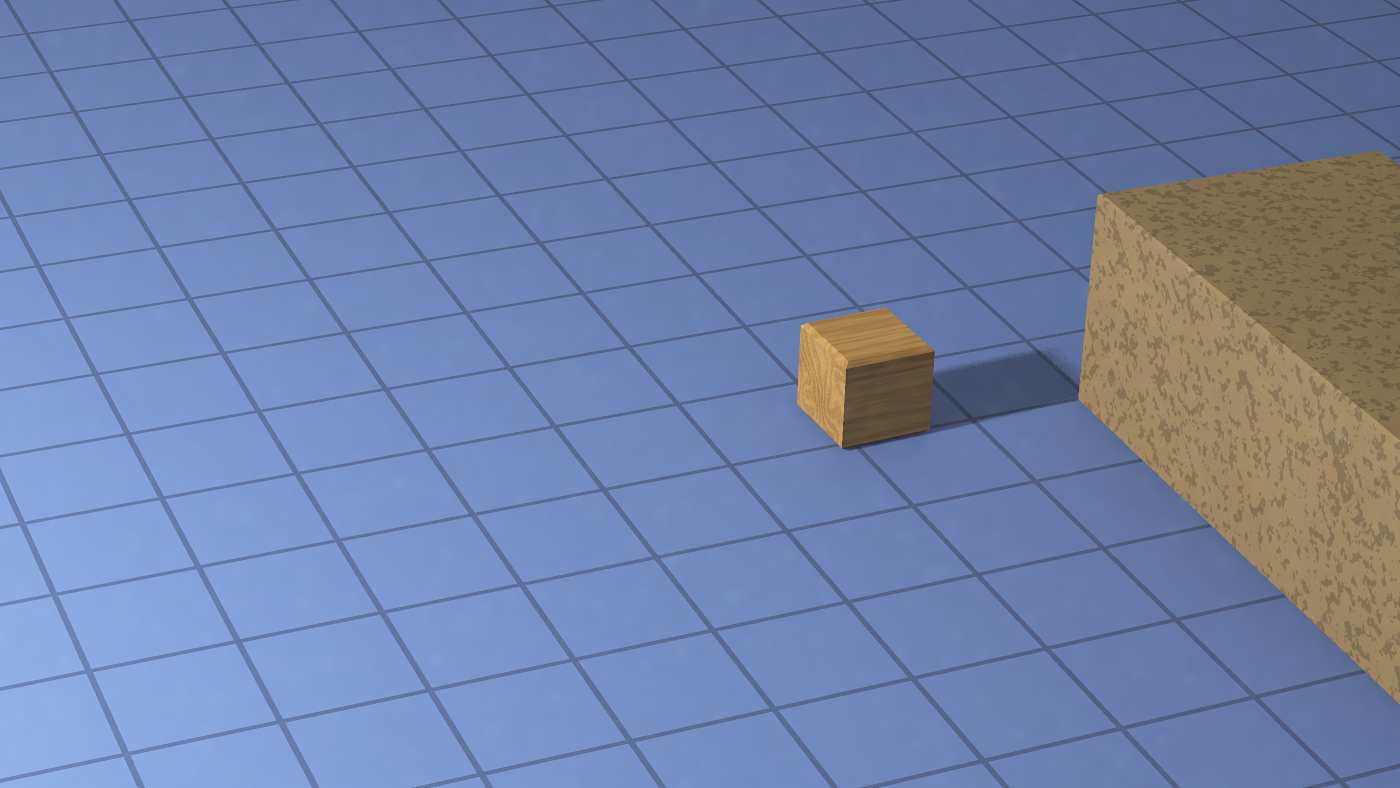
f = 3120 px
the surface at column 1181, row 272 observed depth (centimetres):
82
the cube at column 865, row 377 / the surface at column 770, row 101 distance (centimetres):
24
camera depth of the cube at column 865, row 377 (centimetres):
85
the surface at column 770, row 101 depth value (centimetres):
107
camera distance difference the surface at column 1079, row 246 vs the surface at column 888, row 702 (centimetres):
23
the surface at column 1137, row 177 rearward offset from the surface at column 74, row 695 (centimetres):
28
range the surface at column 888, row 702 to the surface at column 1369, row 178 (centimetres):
23
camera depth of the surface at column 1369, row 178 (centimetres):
87
